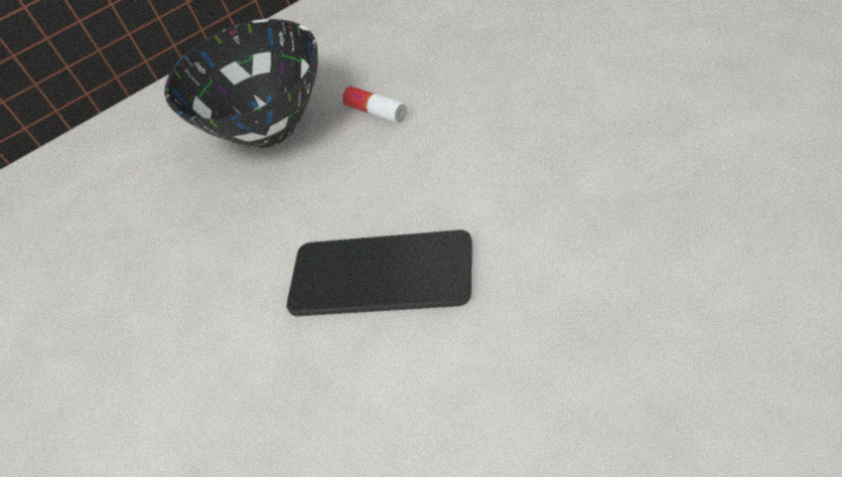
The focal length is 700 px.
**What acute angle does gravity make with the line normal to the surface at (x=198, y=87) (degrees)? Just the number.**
62

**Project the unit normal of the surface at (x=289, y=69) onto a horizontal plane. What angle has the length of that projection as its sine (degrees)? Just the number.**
56

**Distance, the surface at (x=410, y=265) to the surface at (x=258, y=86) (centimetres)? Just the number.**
30.4

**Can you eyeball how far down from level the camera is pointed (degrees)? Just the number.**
49

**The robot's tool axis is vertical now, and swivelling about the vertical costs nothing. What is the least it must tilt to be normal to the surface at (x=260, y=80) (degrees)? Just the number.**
54

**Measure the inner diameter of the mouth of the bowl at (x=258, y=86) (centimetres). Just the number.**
14.8

